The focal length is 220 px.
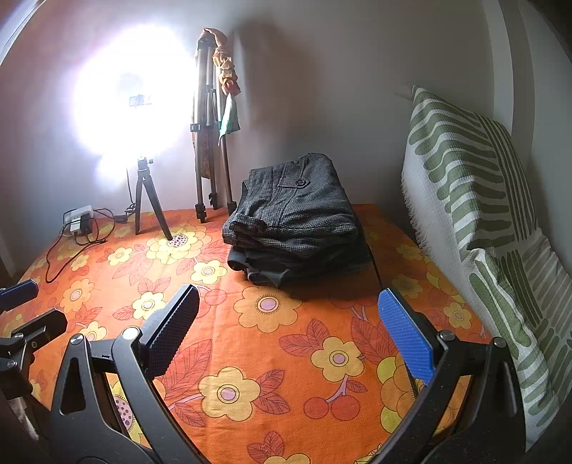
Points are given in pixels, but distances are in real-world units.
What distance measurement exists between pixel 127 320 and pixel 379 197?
746mm

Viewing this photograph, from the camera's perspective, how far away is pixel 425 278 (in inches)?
14.85

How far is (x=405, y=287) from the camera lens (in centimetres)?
36.2

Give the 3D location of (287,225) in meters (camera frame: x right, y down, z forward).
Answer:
(0.002, 0.001, 0.349)

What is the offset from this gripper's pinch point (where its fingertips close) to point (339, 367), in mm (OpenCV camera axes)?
(68, 147, 106)

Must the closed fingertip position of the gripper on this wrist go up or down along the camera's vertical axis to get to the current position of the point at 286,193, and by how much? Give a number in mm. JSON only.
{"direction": "up", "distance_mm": 98}

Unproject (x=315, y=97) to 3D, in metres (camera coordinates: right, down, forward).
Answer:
(0.079, -0.345, 0.524)

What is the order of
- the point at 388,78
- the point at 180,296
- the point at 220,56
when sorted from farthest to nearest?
the point at 388,78 > the point at 220,56 > the point at 180,296

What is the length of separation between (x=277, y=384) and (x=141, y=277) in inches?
12.79

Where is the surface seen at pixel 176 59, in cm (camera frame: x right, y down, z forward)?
(-27.9, -42.0, 39.0)

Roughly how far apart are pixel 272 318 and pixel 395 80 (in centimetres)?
69.5

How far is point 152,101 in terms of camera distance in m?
0.428

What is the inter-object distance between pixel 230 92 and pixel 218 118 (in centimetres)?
6.8

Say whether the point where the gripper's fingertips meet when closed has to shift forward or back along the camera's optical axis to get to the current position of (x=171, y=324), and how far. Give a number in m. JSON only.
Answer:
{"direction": "back", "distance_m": 0.054}

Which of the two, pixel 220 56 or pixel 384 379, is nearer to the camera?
pixel 384 379

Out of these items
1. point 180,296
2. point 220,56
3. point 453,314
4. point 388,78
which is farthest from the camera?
point 388,78

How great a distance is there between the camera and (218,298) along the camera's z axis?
0.339 meters

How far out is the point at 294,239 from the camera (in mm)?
344

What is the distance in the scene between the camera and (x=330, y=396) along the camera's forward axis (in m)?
0.200

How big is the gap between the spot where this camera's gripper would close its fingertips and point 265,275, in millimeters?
227

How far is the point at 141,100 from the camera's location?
403mm

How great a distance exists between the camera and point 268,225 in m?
0.350

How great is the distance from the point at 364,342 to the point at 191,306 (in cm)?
26.3

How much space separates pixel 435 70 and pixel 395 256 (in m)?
0.631

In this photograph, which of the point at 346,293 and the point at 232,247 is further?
the point at 232,247

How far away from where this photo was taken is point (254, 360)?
0.246 metres

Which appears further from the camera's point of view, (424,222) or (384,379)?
(424,222)
